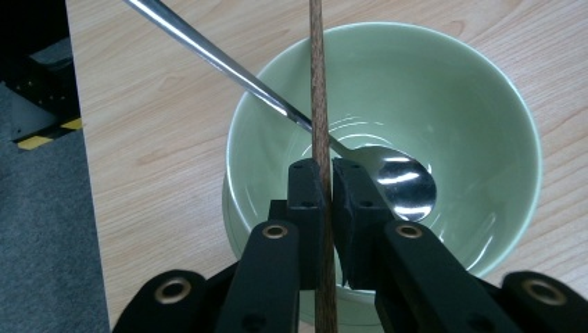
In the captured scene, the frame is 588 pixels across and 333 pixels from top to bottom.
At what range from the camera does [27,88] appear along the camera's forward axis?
3.376 ft

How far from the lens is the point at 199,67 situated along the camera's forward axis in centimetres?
24.0

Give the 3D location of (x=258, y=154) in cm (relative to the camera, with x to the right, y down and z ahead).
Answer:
(-1.7, -0.6, 14.6)

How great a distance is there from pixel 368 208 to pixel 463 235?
3.15 inches

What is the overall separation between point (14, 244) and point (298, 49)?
1221 mm

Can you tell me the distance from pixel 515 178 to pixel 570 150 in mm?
100

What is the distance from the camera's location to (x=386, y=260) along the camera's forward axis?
69mm

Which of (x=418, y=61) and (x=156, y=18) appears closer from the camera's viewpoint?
(x=156, y=18)

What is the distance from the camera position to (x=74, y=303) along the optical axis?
84.3 cm

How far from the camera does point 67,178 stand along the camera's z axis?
1.003m

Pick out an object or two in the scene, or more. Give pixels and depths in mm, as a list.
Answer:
- spoon [398, 179]: 146 mm
- bowl [479, 139]: 137 mm
- stick [319, 83]: 116 mm

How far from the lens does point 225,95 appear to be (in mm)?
226

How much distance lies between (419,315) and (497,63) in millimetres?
214

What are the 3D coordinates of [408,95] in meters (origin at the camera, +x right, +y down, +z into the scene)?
(0.061, -0.039, 0.161)

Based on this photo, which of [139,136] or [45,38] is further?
[45,38]

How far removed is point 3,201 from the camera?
3.291 ft

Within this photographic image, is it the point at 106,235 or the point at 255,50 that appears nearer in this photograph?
the point at 106,235

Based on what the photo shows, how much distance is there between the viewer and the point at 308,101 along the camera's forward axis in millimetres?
165
